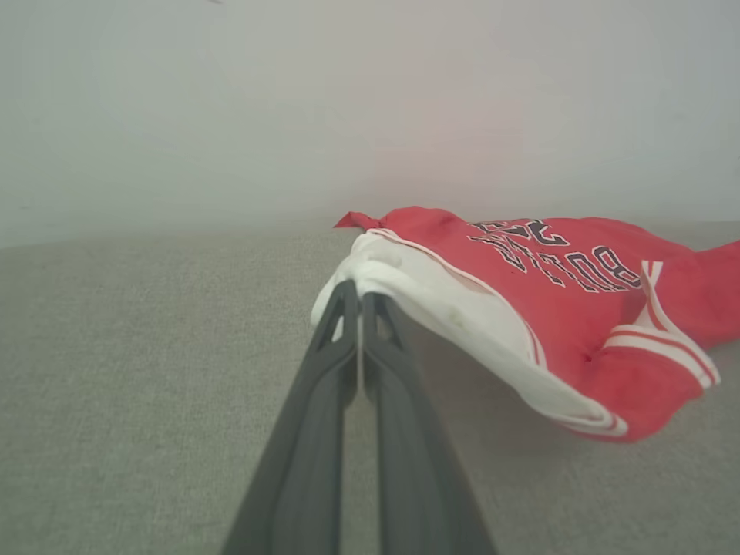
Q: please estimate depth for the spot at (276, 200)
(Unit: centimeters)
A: Approximately 51.1 cm.
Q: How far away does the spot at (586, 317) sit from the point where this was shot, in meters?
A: Roughly 0.270 m from the viewpoint.
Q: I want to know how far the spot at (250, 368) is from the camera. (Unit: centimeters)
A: It's about 23.1 cm away.
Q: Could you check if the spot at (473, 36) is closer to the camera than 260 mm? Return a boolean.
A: False
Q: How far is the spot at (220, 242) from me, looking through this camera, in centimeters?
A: 33.8 cm.
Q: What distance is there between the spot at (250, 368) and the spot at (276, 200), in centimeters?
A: 32.7 cm or so.
